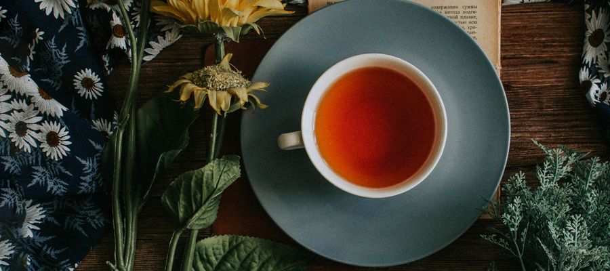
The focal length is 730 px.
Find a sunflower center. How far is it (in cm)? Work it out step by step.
Location: (219, 78)
Edge pixels: (192, 76), (249, 81)
Size in the image = √((249 - 192)² + (81 - 76)²) = 57 px
Physical size ≈ 3.4 cm
Depth = focal length · physical size / size in the image = 730 · 3.4 / 57 = 43.5 cm
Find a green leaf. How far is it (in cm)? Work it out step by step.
Location: (154, 141)
Edge pixels: (125, 198), (178, 102)
Size in the image = √((178 - 125)² + (198 - 102)²) = 110 px
Physical size ≈ 7.5 cm
Depth = focal length · physical size / size in the image = 730 · 7.5 / 110 = 49.8 cm
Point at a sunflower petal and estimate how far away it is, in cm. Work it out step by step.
Location: (266, 13)
Edge pixels: (248, 17), (293, 11)
Size in the image = √((293 - 248)² + (17 - 11)²) = 45 px
Physical size ≈ 2.9 cm
Depth = focal length · physical size / size in the image = 730 · 2.9 / 45 = 47.0 cm
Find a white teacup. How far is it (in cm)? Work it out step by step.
Location: (320, 93)
Edge pixels: (278, 137), (444, 114)
Size in the image = √((444 - 278)² + (137 - 114)²) = 168 px
Physical size ≈ 10.6 cm
Depth = focal length · physical size / size in the image = 730 · 10.6 / 168 = 46.1 cm
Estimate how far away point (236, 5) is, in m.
0.441
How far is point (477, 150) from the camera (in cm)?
47.0
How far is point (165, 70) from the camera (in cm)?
52.3
